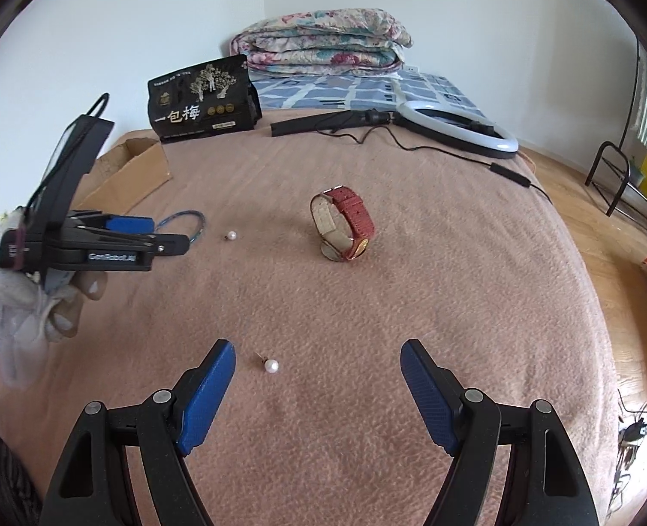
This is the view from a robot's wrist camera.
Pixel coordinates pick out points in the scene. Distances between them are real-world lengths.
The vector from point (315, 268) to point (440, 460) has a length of 165 mm.
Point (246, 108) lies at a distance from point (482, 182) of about 403 mm.
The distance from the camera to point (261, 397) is 144 mm.
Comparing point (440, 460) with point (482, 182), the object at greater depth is point (482, 182).
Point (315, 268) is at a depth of 208 mm.
